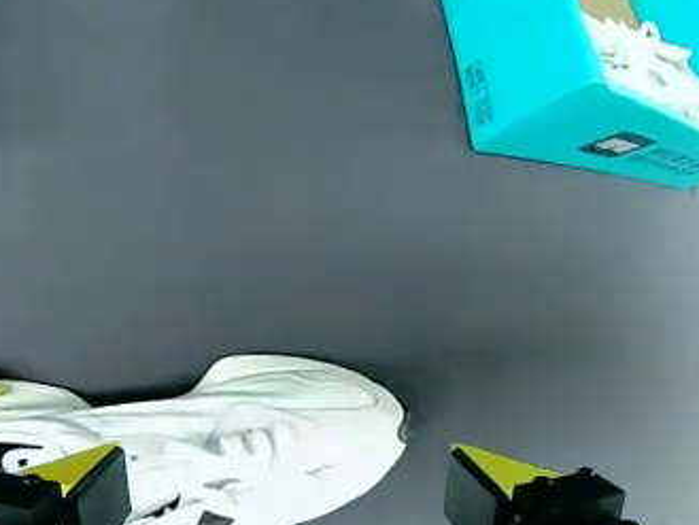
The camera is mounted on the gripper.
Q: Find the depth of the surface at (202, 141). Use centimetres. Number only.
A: 27.5
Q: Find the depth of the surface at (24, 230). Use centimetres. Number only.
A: 23.1
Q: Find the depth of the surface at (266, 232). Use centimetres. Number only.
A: 28.4
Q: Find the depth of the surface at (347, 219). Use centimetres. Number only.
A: 30.3
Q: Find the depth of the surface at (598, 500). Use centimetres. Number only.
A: 6.5
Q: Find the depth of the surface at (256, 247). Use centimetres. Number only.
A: 28.1
